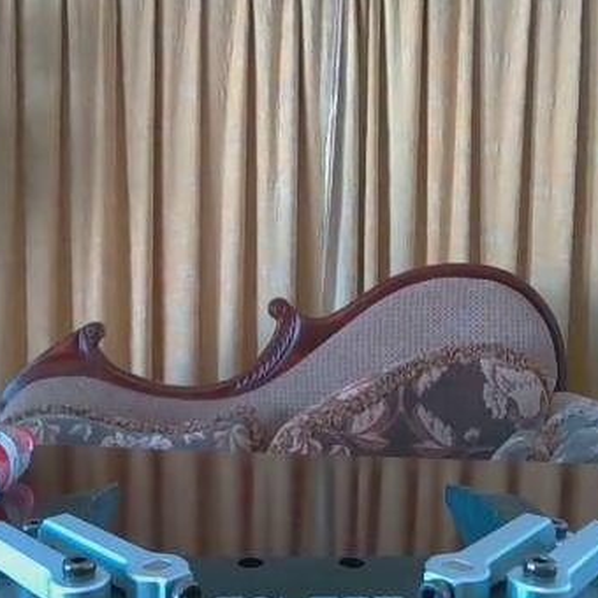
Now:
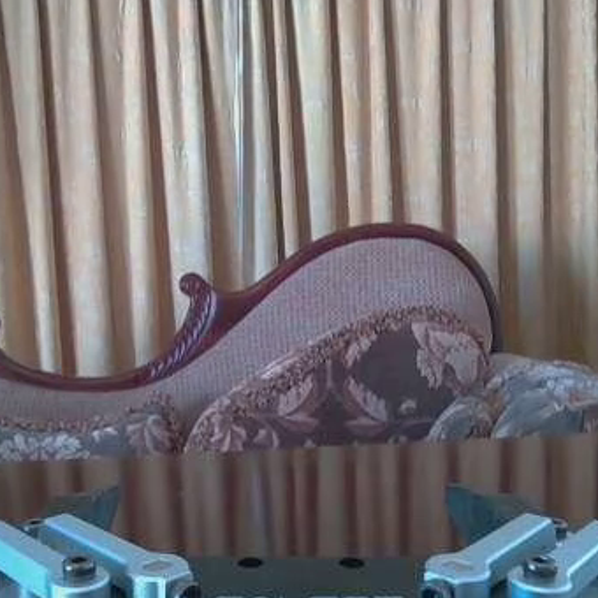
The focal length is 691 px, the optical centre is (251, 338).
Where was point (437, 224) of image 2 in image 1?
[511, 265]
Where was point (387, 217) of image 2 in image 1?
[463, 257]
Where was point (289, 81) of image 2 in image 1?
[378, 125]
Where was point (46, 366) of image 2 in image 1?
[138, 373]
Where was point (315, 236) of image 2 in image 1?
[394, 271]
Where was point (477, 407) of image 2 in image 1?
[536, 439]
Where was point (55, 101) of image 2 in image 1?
[163, 133]
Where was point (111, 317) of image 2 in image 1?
[199, 332]
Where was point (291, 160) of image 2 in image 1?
[375, 198]
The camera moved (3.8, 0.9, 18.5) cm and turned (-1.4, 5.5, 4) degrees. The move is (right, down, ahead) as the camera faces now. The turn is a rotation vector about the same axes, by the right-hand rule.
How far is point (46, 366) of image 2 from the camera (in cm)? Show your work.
Same point in image 1: (138, 373)
Lens distortion: small
With the camera's turn undone = (138, 373) rotated by (1.4, -5.5, -4) degrees = (71, 367)
Parallax in x = 71 - 46 = 25 px
Pixels from centre = 71 - 251 = -180 px
Depth = (focal length · move right - pixels from centre · move ahead) / parallax = (691 · 3.8 - (-180) · 18.5) / 25 = (2625.8 - (-3330)) / 25 = 5955.8 / 25 = 238.2 cm
